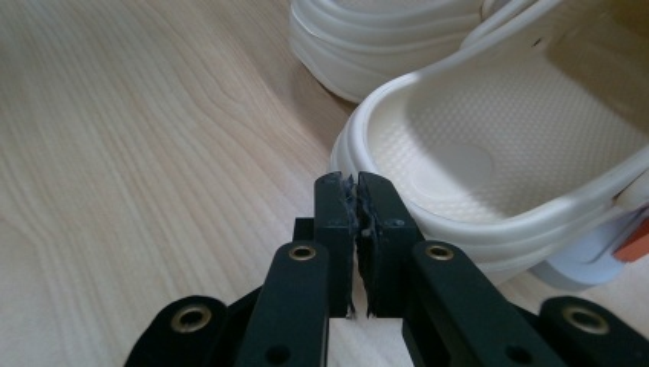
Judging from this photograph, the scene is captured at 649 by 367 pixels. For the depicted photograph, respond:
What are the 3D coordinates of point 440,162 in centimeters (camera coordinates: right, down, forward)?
(5.6, -1.0, 16.1)

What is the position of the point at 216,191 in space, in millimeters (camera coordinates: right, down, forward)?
(-55, 5, 171)

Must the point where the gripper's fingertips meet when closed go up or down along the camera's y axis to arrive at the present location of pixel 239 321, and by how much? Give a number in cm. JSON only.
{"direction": "down", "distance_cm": 2.0}

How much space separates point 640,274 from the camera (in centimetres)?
16.4

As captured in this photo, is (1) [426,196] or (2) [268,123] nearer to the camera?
(1) [426,196]

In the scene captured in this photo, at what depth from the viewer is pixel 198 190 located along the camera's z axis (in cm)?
17.1

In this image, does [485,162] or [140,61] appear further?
[140,61]

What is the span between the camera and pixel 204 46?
0.747ft

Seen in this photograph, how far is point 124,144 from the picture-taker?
182mm

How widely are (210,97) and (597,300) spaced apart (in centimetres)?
23.2

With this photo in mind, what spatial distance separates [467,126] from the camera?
166 millimetres

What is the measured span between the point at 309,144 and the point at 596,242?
0.496 ft

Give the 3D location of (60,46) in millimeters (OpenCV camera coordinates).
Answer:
(-174, -90, 218)

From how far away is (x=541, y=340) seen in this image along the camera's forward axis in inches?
1.93

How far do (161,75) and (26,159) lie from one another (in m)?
0.086

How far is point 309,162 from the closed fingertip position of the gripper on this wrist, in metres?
0.076

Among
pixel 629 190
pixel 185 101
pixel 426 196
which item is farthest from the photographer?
pixel 185 101

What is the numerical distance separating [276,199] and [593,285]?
0.152 metres

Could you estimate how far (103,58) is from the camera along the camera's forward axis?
0.706ft

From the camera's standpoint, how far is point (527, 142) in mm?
163

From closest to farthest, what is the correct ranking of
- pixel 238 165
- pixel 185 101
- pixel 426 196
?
1. pixel 426 196
2. pixel 238 165
3. pixel 185 101

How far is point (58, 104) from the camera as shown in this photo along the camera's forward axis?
7.61 inches

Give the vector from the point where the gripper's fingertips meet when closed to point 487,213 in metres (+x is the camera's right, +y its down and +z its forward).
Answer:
(0.061, 0.006, 0.030)

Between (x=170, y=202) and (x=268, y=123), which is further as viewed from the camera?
(x=268, y=123)

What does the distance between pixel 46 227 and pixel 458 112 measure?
20.6 centimetres

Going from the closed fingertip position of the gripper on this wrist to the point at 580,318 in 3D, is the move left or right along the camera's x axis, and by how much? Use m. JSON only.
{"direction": "right", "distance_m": 0.036}

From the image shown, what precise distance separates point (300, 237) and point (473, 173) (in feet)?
0.358
